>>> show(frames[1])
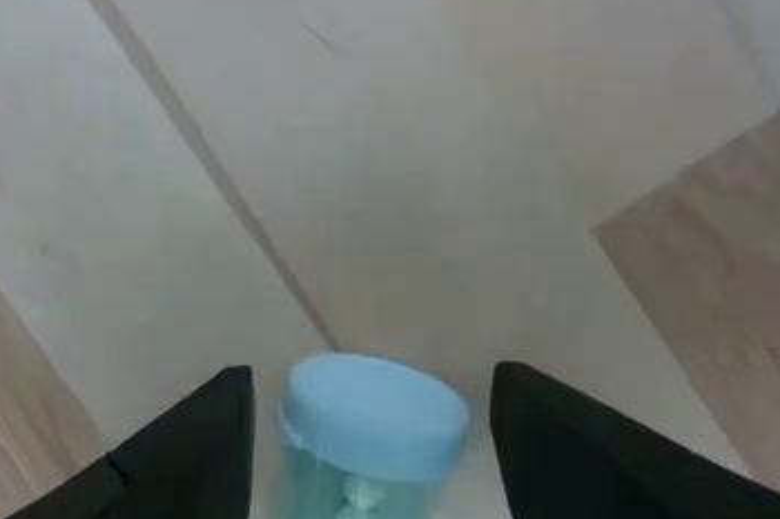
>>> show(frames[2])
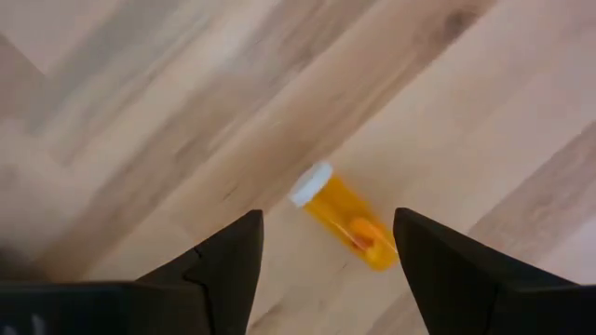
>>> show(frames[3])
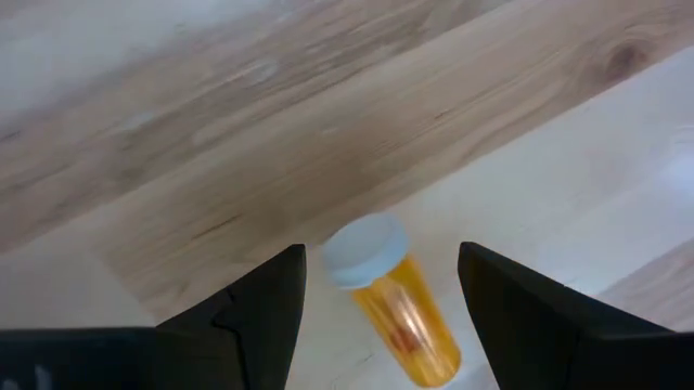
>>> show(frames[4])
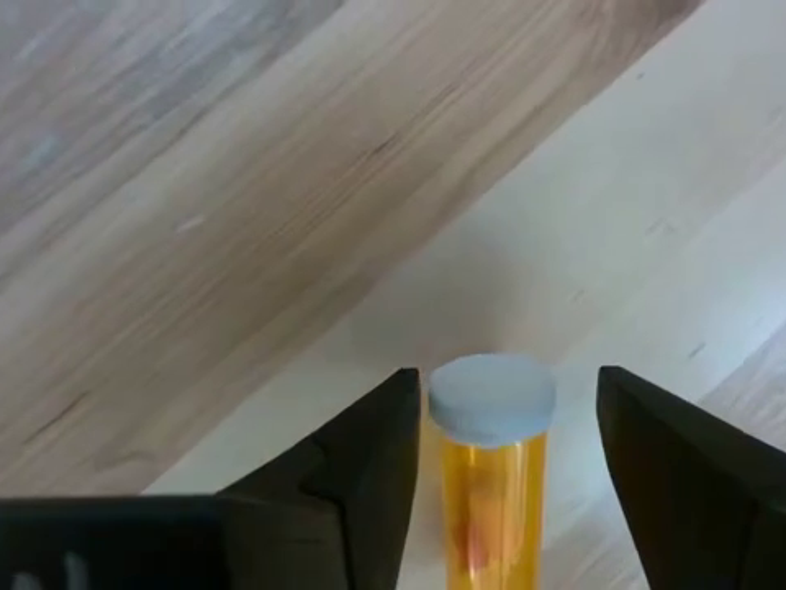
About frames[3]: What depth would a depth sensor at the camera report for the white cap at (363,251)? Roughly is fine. Roughly 10 cm.
